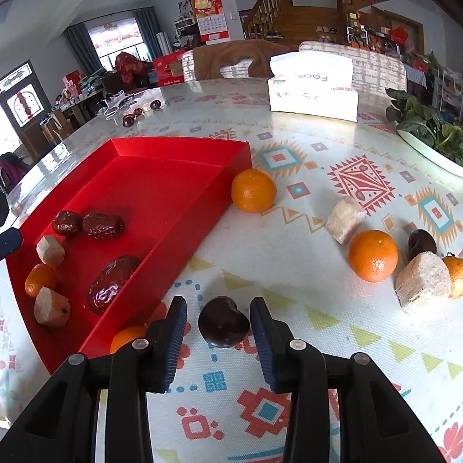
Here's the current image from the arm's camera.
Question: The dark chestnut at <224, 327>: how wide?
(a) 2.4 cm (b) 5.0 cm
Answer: a

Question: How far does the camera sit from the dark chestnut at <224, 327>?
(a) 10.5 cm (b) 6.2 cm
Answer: a

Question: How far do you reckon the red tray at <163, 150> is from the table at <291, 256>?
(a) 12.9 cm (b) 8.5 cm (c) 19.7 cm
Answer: c

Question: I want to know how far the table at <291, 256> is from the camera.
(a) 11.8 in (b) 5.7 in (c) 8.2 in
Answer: b

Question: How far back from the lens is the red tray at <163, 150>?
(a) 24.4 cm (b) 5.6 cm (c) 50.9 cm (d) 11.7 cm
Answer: a

